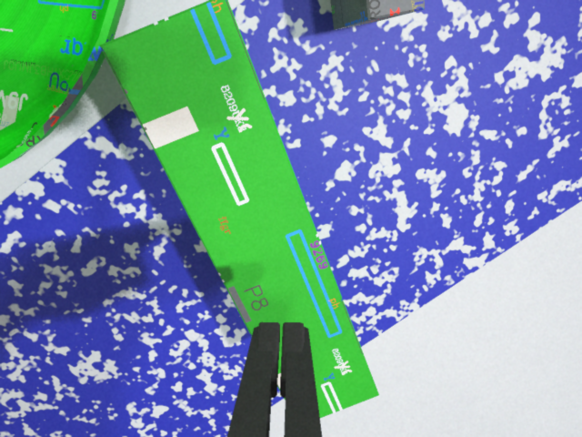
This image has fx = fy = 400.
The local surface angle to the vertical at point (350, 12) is 0°.
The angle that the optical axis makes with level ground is 67°.
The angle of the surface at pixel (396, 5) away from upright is 90°.
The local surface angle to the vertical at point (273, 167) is 90°.
